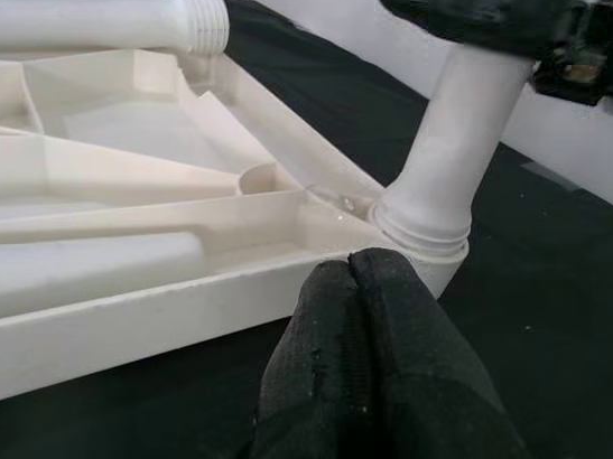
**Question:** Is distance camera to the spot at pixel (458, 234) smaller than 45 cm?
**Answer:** yep

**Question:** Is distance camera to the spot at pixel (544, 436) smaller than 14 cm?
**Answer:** nope

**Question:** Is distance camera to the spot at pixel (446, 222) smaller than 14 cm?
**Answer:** nope

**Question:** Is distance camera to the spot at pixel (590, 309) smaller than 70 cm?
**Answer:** yep

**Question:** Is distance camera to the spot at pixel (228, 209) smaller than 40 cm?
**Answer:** yep

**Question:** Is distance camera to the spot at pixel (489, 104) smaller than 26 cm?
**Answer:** yep

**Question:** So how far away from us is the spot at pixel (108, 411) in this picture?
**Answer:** 17.8 cm

